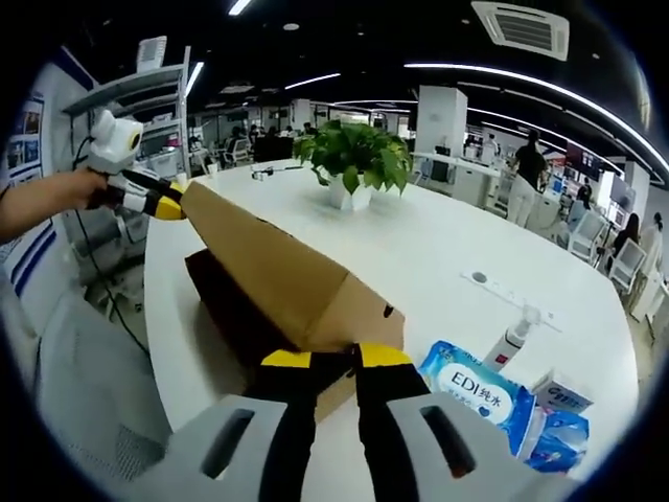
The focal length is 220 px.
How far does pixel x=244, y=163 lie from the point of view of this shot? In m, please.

It's roughly 4.752 m from the lens.

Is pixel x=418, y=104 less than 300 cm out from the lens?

no

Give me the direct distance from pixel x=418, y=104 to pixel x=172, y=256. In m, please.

Best guess: 6.094 m.

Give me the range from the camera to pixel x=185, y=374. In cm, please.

It's about 20.9 cm away.

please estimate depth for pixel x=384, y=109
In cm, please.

That's 549.5 cm.

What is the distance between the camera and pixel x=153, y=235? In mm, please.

It's roughly 541 mm from the lens.

